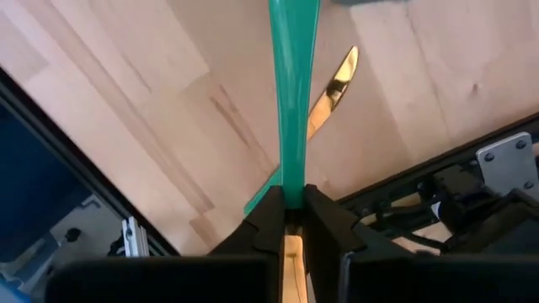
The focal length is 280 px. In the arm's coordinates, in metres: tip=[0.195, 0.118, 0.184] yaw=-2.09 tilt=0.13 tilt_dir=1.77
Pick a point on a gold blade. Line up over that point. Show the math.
Gold blade: at (328, 101)
Where the gripper would land: (297, 87)
Gap right in the picture: about 0.033 m
Gap up in the picture: about -0.014 m
Picture right, in the arm's axes = (cos(yaw), sin(yaw)) = (cos(-2.09), sin(-2.09)) = (-0.496, -0.868)
Picture up, in the arm's axes = (-sin(yaw), cos(yaw)) = (0.868, -0.496)
Move = gap right * picture right + gap up * picture up = 0.033 * (-0.496, -0.868) + (-0.014) * (0.868, -0.496) = (-0.029, -0.022) m
New position = tip + move = (0.195, 0.118) + (-0.029, -0.022) = (0.166, 0.096) m
Length of the move = sqrt((-0.029)^2 + (-0.022)^2) = 0.036 m
Lined up to begin with (within 0.02 m)? 0.036 >= 0.02, so no
